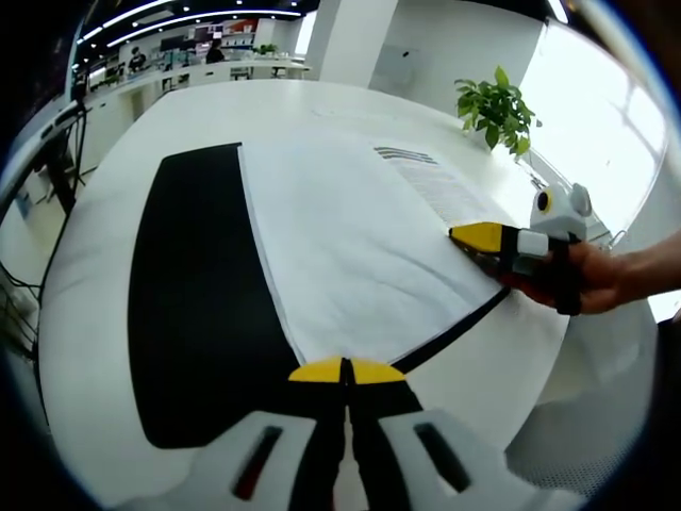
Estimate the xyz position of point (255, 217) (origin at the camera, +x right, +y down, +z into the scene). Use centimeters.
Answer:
(-7.3, -3.2, 17.7)

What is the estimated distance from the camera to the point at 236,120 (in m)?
0.316

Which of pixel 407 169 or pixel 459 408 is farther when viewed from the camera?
pixel 407 169

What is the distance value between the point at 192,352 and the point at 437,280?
0.606 feet

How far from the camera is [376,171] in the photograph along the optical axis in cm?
26.3

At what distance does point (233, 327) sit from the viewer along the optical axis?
118 mm

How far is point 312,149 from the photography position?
0.893 feet

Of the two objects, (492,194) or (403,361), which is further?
(492,194)

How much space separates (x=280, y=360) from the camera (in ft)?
0.374

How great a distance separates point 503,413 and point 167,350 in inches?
9.63

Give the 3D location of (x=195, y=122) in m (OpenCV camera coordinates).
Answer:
(-0.275, -0.246, 0.295)

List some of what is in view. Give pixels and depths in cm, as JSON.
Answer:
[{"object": "blank page", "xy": [351, 235], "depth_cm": 18.4}, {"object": "potted plant", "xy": [496, 105], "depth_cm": 56.8}, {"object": "black cover", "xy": [198, 310], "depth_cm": 11.8}]

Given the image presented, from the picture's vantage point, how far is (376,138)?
1.121 feet

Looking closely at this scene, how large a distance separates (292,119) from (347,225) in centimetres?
29.4

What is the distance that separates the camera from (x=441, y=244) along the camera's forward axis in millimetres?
202

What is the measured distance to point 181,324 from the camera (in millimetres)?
108

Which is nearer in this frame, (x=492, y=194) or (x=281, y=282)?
(x=281, y=282)

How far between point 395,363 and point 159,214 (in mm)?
231
